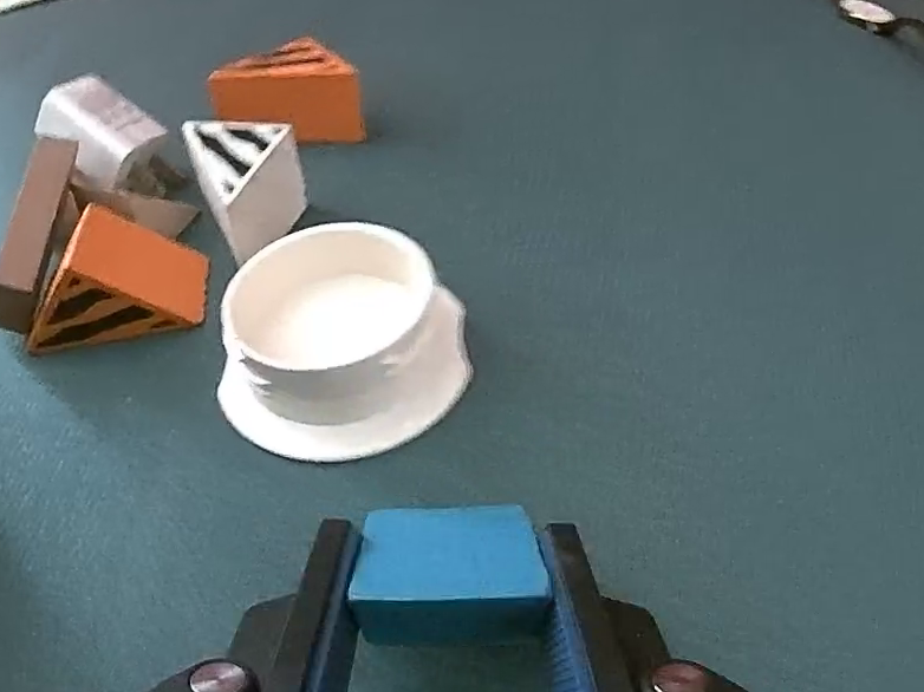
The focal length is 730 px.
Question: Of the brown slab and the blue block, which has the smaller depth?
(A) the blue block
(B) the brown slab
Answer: A

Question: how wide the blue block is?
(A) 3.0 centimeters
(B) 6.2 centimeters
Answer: A

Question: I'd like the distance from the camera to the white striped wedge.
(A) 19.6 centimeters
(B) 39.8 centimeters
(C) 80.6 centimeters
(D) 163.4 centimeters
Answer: A

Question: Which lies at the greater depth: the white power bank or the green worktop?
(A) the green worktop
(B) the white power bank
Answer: B

